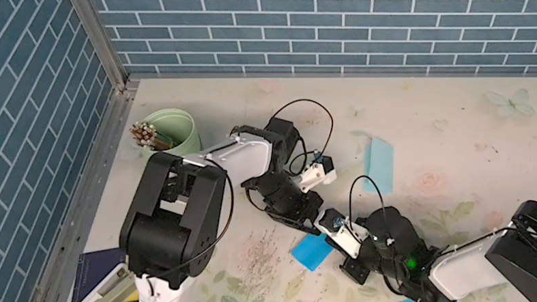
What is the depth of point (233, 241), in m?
0.953
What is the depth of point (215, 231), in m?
0.597
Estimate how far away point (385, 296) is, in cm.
89.2
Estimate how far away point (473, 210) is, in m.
1.003
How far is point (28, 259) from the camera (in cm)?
91.6
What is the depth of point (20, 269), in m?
0.891
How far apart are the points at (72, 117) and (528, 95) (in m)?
1.028
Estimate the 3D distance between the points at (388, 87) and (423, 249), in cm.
52.1
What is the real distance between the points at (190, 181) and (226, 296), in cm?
36.7
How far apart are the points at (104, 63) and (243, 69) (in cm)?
32.9
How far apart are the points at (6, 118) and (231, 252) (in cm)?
44.7
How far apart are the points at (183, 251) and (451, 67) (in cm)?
88.1
